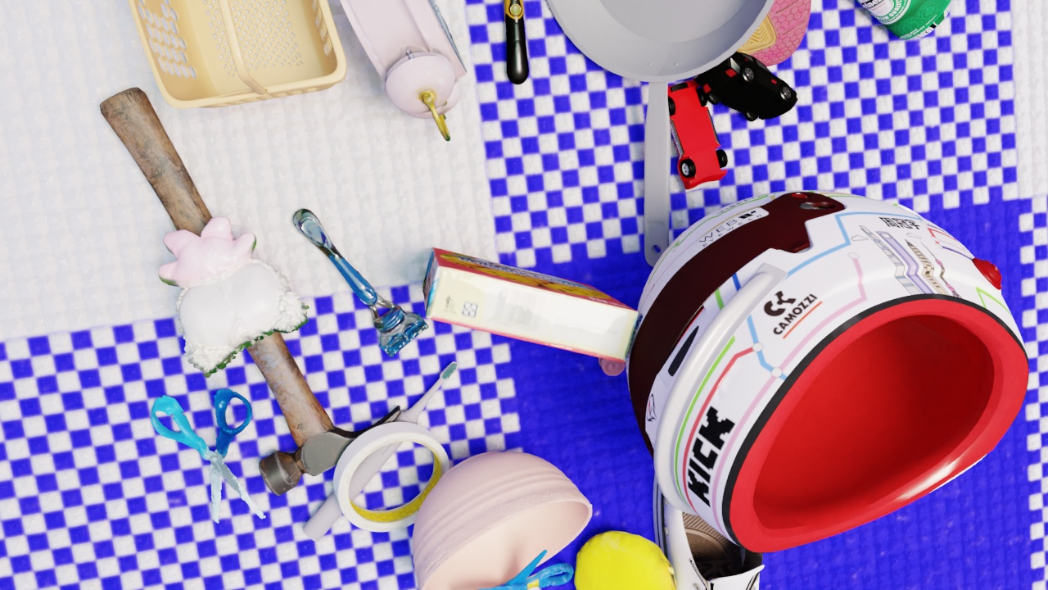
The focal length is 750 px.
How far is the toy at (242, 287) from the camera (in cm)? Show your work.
Opposite edges: (168, 233), (233, 358)
Actual size ≈ 10.5 cm
Apparent size = √((233 - 168)² + (358 - 233)²) = 141 px
Depth = focal length × actual size / apparent size = 750 × 10.5 / 141 = 55.9 cm
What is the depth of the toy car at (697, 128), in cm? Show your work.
Opposite edges: (677, 84), (708, 182)
Actual size ≈ 8.8 cm
Apparent size = √((708 - 677)² + (182 - 84)²) = 103 px
Depth = focal length × actual size / apparent size = 750 × 8.8 / 103 = 64.1 cm
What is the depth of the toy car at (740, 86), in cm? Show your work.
Opposite edges: (694, 78), (797, 100)
Actual size ≈ 8.7 cm
Apparent size = √((797 - 694)² + (100 - 78)²) = 105 px
Depth = focal length × actual size / apparent size = 750 × 8.7 / 105 = 62.1 cm
